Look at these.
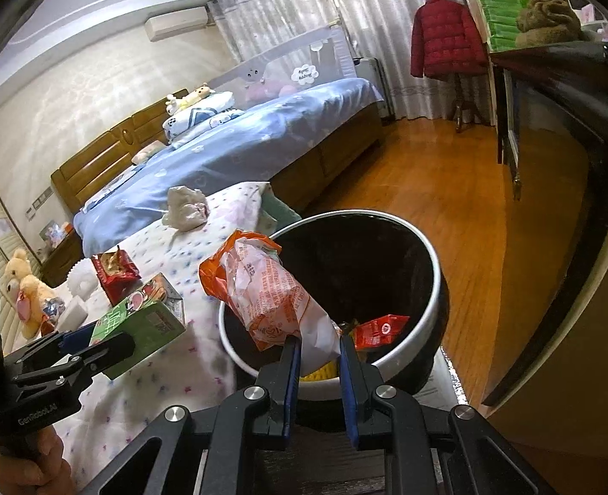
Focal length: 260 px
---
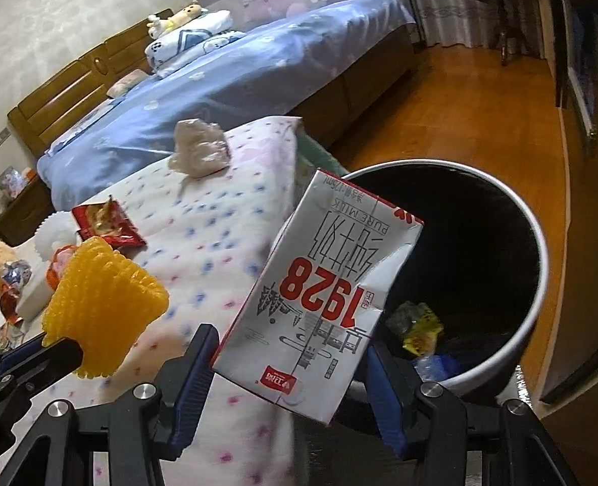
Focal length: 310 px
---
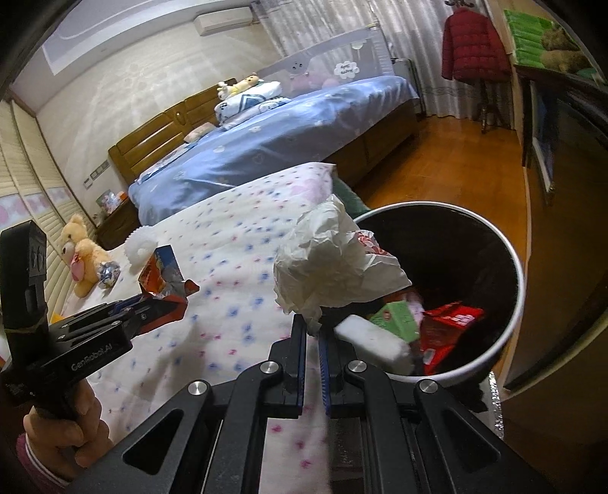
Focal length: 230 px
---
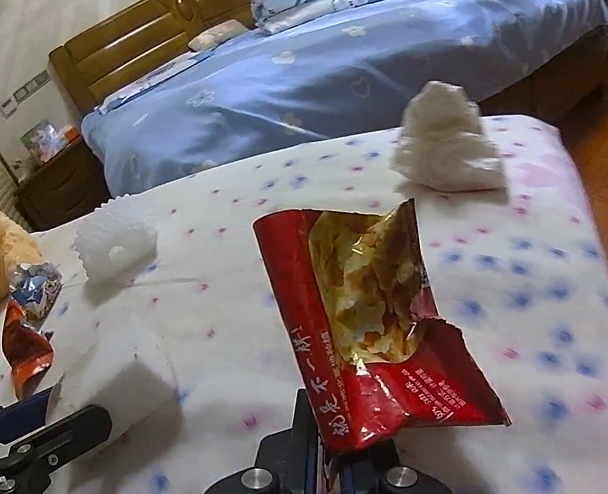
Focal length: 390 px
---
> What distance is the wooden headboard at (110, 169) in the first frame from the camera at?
1.93 meters.
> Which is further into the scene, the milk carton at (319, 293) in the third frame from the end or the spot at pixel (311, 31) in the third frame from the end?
The spot at pixel (311, 31) in the third frame from the end.
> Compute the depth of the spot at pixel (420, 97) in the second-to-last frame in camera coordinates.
1.66 meters.
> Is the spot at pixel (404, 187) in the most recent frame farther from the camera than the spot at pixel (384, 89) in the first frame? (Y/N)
N.
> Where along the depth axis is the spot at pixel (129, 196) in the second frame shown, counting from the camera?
0.39 meters.
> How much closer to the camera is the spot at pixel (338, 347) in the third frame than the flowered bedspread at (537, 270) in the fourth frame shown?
0.07 meters.
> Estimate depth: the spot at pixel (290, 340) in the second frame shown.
0.09 meters.
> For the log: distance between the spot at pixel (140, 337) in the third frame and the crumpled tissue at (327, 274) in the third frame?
0.26 meters.
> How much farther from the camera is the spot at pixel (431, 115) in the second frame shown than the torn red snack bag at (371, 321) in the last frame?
1.08 meters.
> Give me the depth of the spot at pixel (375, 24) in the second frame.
1.11 meters.
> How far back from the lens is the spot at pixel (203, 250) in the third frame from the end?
0.24 meters.
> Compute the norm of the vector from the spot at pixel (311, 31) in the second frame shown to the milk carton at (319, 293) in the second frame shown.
1.11 meters.
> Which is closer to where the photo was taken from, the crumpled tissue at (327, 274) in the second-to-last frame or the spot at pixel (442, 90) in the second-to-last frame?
The crumpled tissue at (327, 274) in the second-to-last frame.
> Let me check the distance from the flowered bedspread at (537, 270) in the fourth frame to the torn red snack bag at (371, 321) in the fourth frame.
0.11 meters.
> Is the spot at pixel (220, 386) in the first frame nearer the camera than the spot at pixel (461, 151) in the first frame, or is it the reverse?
The spot at pixel (220, 386) in the first frame.
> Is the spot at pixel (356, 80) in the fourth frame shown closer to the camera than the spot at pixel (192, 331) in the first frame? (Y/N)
N.
